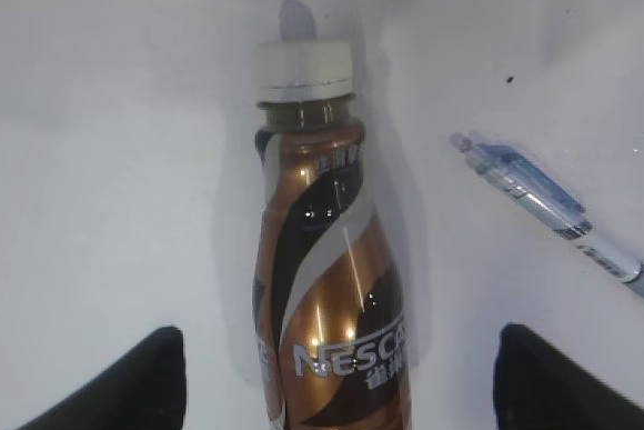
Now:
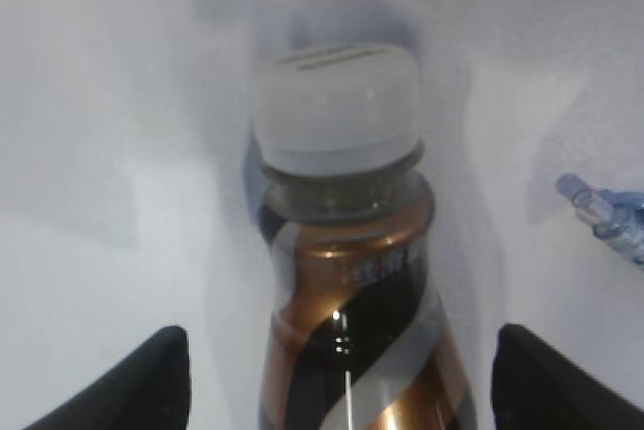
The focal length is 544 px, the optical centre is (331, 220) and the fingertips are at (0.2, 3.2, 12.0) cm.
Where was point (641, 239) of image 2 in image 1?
[505, 172]
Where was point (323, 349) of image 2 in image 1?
[297, 219]
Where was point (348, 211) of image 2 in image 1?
[310, 125]
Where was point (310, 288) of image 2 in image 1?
[288, 178]
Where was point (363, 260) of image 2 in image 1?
[320, 154]
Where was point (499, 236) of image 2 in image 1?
[415, 178]
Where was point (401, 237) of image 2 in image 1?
[343, 143]
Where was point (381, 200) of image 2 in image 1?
[330, 119]
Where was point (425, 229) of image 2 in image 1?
[359, 142]
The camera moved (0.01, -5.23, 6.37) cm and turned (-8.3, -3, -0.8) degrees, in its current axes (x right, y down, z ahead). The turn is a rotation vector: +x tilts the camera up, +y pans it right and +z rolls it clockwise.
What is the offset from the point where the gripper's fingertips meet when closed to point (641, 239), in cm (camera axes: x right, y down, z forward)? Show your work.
Same point in image 1: (505, 172)
Lens distortion: small
Corrected for the turn = (505, 172) rotated by (8.3, 3, 0.8) degrees = (543, 92)
Shift in y = 92 - 239 = -147 px
Pixels from centre = 92 - 220 = -128 px
Depth = (focal length * move down - pixels from centre * move ahead) / shift = (544 * (-5.23) - (-128) * 6.37) / (-147) = (-2845.12 - (-815.36)) / (-147) = -2029.76 / (-147) = 13.8 cm
Right of the camera = (x - centre x) * depth / focal length = (641 - 331) * 13.8 / 544 = 7.9 cm
Down from the camera = (y - centre y) * depth / focal length = (239 - 220) * 13.8 / 544 = 0.5 cm
From the fingertips = (right, down, depth) - fingertips = (7.9, 0.5, 13.8) - (0.2, 3.2, 12.0) = (7.7, -2.7, 1.8) cm
Between the fingers? no
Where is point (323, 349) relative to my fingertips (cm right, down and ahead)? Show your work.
Same point in image 1: (297, 219)
Lens distortion: small
Corrected for the turn = (297, 219) rotated by (8.3, 3, 0.8) degrees = (326, 139)
Shift in y = 139 - 349 = -210 px
Pixels from centre = 139 - 220 = -81 px
Depth = (focal length * move down - pixels from centre * move ahead) / shift = (544 * (-5.23) - (-81) * 6.37) / (-210) = (-2845.12 - (-515.97)) / (-210) = -2329.15 / (-210) = 11.1 cm
Right of the camera = (x - centre x) * depth / focal length = (323 - 331) * 11.1 / 544 = -0.2 cm
Down from the camera = (y - centre y) * depth / focal length = (349 - 220) * 11.1 / 544 = 2.6 cm
From the fingertips = (right, down, depth) - fingertips = (-0.2, 2.6, 11.1) - (0.2, 3.2, 12.0) = (-0.4, -0.6, -0.9) cm
Between the fingers? yes
